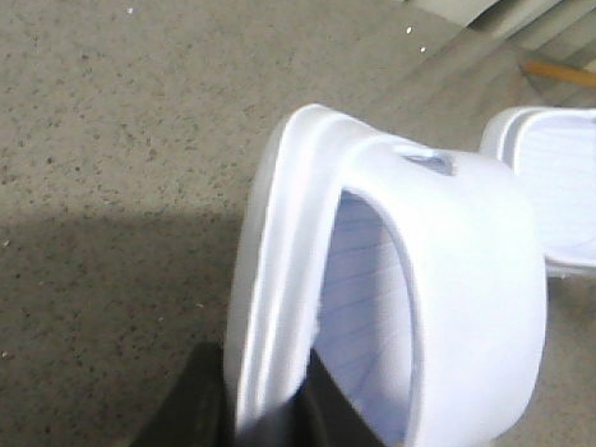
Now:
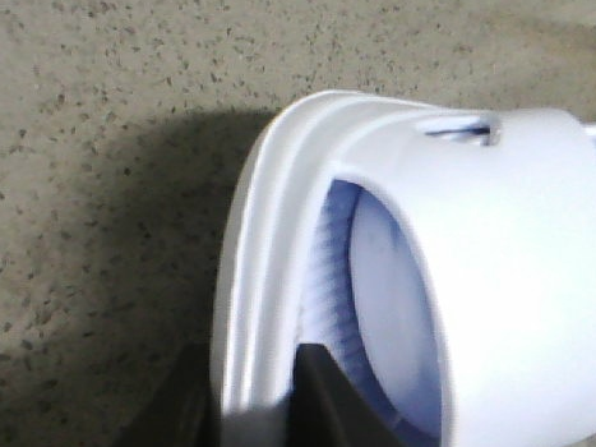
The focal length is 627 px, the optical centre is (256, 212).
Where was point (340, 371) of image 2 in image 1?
on the gripper
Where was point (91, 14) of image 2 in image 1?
[2, 184]
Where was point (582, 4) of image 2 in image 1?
hidden
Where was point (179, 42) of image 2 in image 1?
[61, 197]
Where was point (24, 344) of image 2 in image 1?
out of view
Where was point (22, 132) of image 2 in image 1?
out of view
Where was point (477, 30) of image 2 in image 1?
hidden
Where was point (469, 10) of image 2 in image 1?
hidden
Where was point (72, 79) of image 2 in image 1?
out of view
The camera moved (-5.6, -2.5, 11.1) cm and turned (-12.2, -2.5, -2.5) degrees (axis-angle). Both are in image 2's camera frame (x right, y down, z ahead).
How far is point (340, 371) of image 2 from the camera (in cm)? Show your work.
Same point in image 1: it moves with the camera, so can't triangulate
Estimated depth ~ 10.3 cm
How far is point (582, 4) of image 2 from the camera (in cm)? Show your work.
Same point in image 1: hidden, so can't triangulate
Estimated depth ~ 43.8 cm
